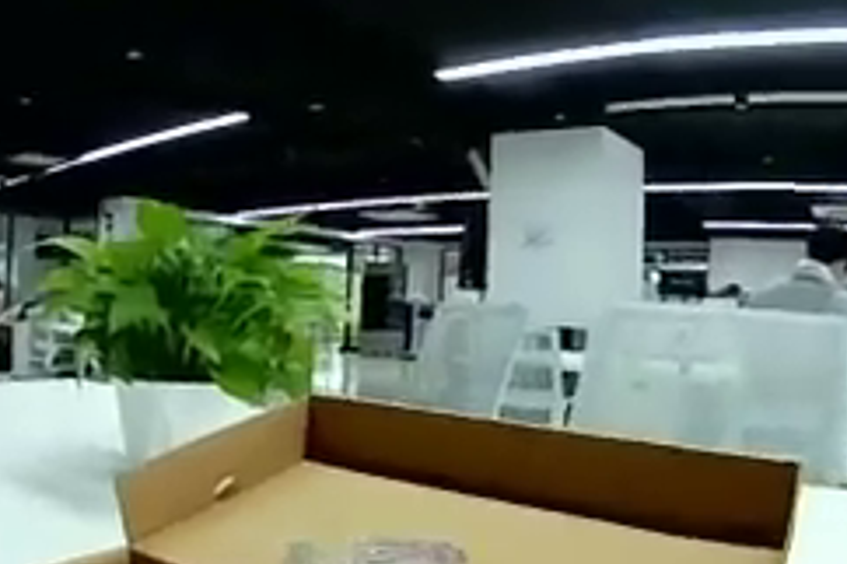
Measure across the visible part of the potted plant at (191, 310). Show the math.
Physical span: about 28.3 cm
Edges: (81, 361), (298, 262)
Span in pixels = sqrt((298 - 81)^2 + (361 - 262)^2) = 239 px
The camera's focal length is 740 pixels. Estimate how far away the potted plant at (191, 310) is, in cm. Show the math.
Depth = focal length * physical span / span in pixels = 740 * 28.3 / 239 = 87.6 cm
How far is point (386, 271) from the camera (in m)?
5.025
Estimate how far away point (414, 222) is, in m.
5.118
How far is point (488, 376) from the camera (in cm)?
199.6
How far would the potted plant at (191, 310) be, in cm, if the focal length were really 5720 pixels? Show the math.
Depth = focal length * physical span / span in pixels = 5720 * 28.3 / 239 = 677.3 cm
